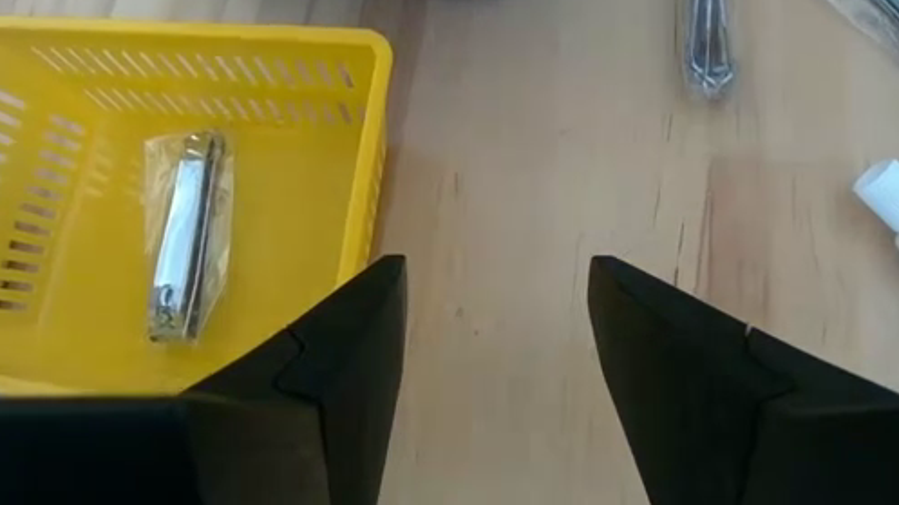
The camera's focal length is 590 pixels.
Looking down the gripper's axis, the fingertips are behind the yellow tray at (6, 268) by 3.5 inches.
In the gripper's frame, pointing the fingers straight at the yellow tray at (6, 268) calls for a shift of 6.7 inches left and 1.8 inches down.
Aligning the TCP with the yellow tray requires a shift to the left.
